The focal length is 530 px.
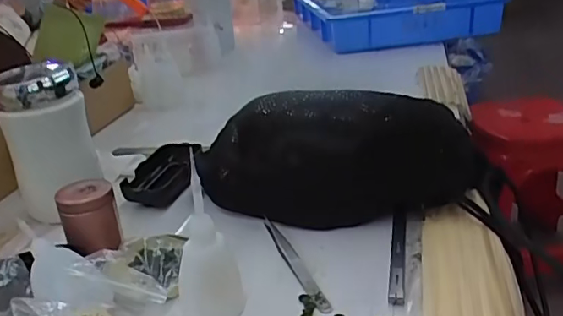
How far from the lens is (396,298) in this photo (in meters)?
0.374

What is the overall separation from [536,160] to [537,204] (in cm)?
27.1

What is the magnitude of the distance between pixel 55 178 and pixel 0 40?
7.08 inches

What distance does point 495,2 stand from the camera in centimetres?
109.1

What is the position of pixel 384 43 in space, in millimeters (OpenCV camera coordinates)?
(208, -232, 1071)

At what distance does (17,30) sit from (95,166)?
1.336 ft

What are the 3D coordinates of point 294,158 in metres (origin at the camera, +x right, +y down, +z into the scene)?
(0.012, 0.000, 0.466)

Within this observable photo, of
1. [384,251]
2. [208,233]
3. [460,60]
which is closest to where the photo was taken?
[208,233]

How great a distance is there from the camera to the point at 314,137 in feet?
1.532

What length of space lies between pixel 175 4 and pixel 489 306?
980mm

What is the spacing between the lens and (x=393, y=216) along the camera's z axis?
1.516 feet

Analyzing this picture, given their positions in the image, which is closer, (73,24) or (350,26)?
(73,24)

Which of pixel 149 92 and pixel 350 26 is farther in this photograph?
pixel 350 26

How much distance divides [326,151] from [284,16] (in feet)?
4.008

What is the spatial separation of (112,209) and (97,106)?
0.444m

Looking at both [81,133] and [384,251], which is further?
[81,133]

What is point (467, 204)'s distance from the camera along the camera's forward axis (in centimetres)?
45.5

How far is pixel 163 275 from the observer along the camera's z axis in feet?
1.301

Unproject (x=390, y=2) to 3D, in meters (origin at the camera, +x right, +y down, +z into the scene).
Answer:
(0.220, -0.314, 1.072)

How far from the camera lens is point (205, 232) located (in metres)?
0.348

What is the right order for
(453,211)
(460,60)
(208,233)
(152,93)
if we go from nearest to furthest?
(208,233)
(453,211)
(152,93)
(460,60)

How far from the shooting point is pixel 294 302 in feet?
1.275

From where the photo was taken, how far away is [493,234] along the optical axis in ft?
1.442
